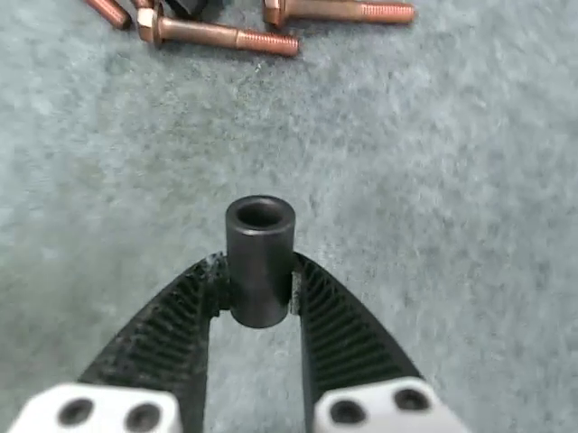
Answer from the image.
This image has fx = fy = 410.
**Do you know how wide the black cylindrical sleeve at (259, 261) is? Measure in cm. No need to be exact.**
2 cm.

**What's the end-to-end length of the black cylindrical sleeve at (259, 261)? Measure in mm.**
42 mm.

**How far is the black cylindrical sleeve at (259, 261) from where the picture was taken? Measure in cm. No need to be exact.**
11 cm.

